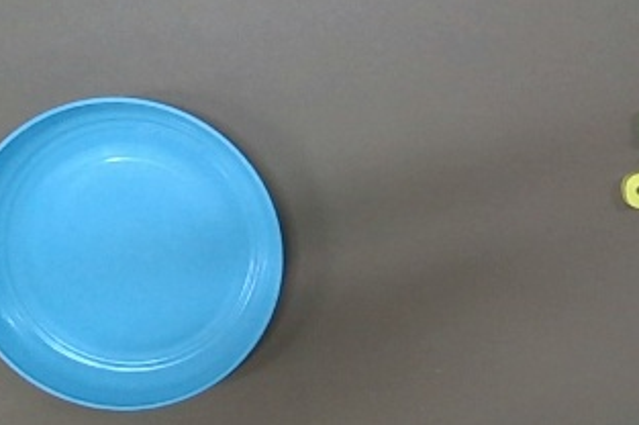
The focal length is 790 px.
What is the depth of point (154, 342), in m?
0.51
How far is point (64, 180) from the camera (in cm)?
49.4
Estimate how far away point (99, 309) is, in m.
0.51
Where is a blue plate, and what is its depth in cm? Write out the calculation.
Position in the image: (121, 246)
Opposite edges: (120, 99), (120, 409)
Apparent size = 409 − 99 = 310 px
True size ≈ 19.8 cm
Distance = focal length × true size / apparent size = 790 × 19.8 / 310 = 50.5 cm
